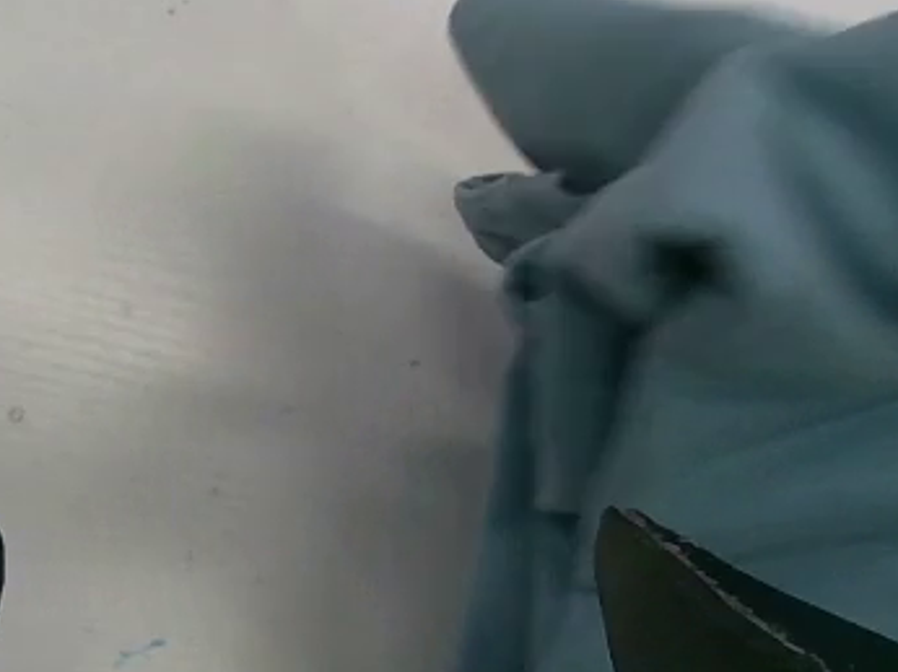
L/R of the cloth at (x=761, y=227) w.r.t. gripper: Right
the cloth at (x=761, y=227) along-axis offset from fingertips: 4.3 centimeters
